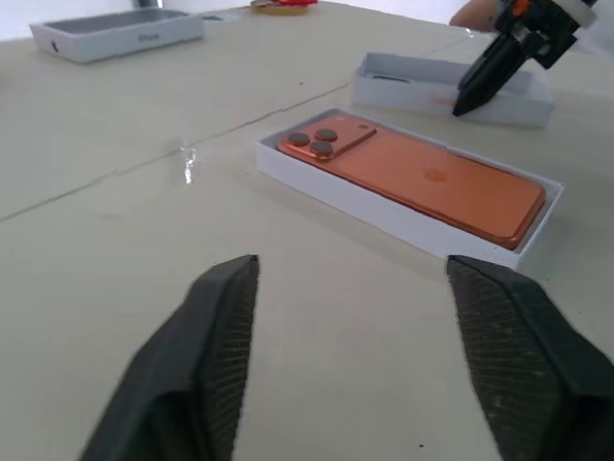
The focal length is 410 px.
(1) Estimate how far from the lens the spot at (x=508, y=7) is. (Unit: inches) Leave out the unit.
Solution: 11.9
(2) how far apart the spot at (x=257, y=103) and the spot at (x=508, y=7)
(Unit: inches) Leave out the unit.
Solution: 8.8
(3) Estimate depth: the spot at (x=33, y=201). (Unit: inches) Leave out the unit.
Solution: 9.8
